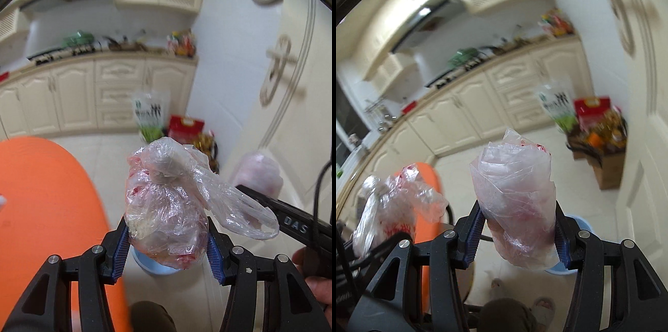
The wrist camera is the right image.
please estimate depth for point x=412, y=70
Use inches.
About 66.2 in.

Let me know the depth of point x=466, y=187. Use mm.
That's 1454 mm.

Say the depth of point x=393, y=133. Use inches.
60.2 in or so.

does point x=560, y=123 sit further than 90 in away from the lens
no

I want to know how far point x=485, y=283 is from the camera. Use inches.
About 29.5 in.

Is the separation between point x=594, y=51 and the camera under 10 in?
no

